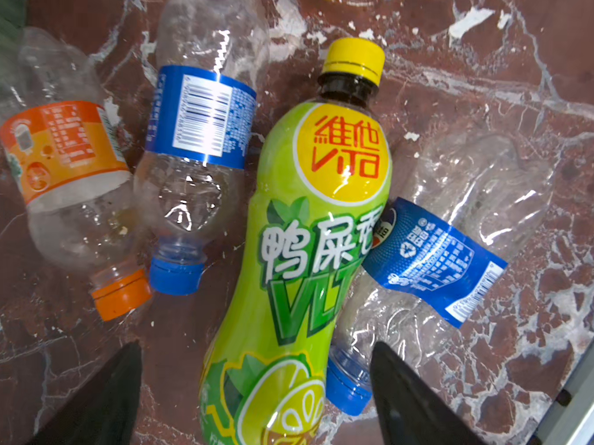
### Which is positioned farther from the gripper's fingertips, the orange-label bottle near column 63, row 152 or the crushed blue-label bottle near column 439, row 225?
orange-label bottle

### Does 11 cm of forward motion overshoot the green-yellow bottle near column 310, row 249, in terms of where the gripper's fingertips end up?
yes

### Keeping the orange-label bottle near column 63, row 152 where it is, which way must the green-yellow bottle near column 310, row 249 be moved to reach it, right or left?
left

